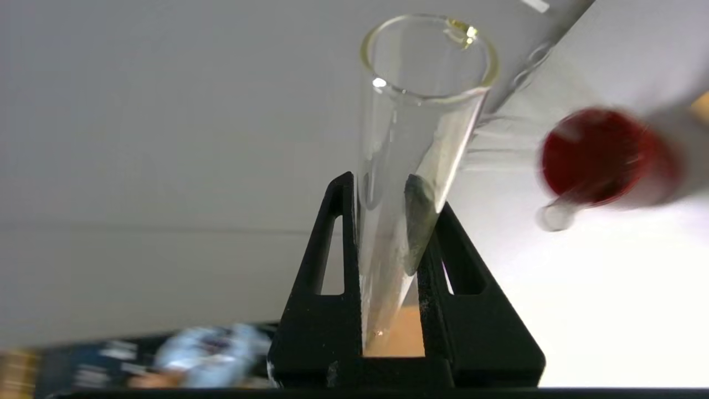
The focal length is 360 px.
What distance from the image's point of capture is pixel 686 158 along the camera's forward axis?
30.0 centimetres

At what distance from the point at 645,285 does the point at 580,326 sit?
74 mm

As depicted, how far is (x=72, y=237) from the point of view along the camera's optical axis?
0.461 m

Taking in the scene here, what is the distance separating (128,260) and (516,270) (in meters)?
0.536

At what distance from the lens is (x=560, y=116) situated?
0.395 m

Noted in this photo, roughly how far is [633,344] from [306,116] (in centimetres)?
39.2

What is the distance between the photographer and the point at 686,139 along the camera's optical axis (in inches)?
11.83

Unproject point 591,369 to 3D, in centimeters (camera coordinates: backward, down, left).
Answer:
(-34.9, 17.0, -23.7)

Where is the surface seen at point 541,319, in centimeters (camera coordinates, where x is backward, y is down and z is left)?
(-39.5, 13.7, -21.3)

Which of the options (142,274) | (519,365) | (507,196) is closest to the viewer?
(519,365)

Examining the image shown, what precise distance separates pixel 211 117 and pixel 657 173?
0.404 m

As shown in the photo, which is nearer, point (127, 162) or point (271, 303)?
point (127, 162)

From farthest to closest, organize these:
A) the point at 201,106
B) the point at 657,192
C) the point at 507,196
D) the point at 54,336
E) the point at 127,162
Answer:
the point at 54,336, the point at 507,196, the point at 127,162, the point at 201,106, the point at 657,192

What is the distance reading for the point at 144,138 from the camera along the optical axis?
0.379m

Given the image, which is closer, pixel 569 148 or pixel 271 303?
pixel 569 148

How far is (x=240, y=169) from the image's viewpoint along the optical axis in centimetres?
44.8

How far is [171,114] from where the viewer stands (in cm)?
36.7

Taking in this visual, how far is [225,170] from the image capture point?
44.4cm

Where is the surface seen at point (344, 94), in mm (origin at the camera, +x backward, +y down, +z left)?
(-399, -114, 7)

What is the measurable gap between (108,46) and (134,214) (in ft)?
0.757

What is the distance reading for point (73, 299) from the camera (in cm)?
56.5

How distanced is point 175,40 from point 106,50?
5.8 cm

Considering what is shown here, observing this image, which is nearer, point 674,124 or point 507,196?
point 674,124
